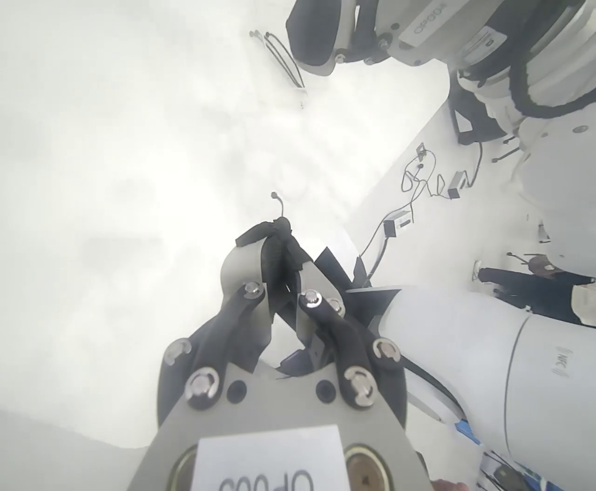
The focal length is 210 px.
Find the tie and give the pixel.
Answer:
[274,195]

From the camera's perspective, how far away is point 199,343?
0.242 ft

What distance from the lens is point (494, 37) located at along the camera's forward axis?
0.130 m

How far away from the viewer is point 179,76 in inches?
9.42

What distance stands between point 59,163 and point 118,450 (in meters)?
0.317

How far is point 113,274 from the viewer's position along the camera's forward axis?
222 millimetres

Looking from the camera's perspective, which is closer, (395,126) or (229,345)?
(229,345)

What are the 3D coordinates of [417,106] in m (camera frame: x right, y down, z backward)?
(0.319, -0.335, -0.505)

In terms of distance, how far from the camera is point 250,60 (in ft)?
0.921

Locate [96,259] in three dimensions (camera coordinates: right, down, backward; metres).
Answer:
(-0.195, 0.016, -0.213)

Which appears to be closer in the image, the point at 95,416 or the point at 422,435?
the point at 95,416

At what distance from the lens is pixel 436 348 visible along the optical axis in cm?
36.0

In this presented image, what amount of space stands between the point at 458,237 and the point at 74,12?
2867mm

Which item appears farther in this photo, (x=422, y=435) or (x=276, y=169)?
(x=422, y=435)

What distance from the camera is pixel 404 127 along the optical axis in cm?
48.3

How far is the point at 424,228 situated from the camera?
183.1 cm

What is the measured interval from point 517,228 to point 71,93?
4.581m

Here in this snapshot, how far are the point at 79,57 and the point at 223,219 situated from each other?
19.8cm
